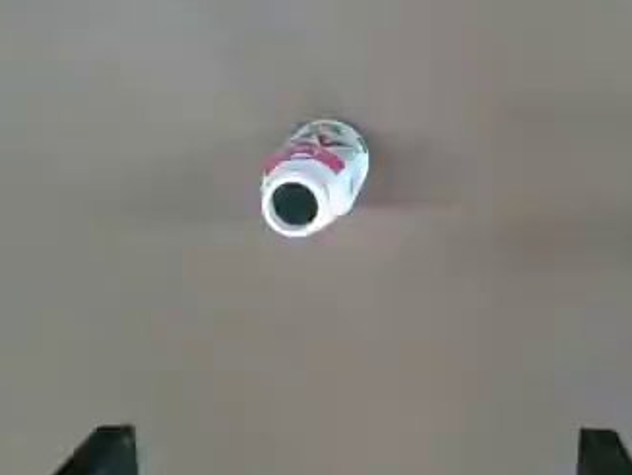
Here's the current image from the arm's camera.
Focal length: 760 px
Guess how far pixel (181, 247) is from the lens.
~66.4 centimeters

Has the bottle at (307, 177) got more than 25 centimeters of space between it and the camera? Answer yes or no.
yes

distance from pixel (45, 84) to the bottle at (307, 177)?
~31.1 centimeters

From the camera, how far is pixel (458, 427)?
~67.5 centimeters

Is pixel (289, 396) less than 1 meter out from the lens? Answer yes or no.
yes

